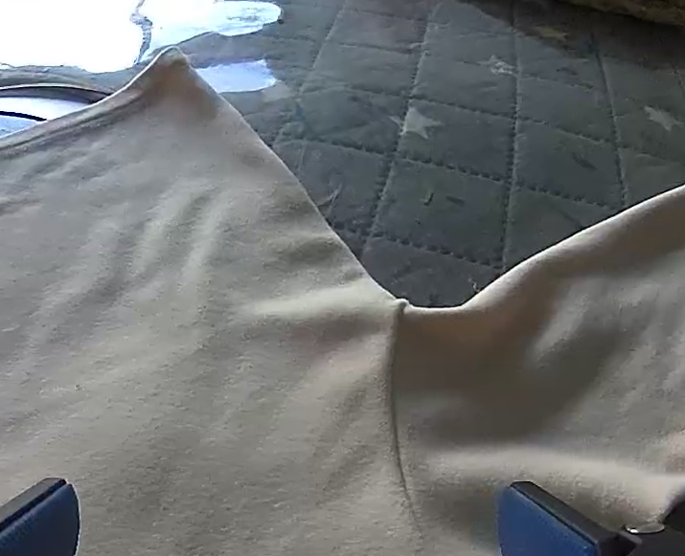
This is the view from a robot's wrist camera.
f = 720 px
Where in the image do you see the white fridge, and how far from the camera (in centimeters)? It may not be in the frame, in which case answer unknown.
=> unknown
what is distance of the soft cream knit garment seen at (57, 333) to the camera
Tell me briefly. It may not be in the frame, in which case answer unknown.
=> I'd estimate 22.5 cm.
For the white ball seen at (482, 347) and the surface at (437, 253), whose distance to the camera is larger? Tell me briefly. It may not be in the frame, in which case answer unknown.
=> unknown
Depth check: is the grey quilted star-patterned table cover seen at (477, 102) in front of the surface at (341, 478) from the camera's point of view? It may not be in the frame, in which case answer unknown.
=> no
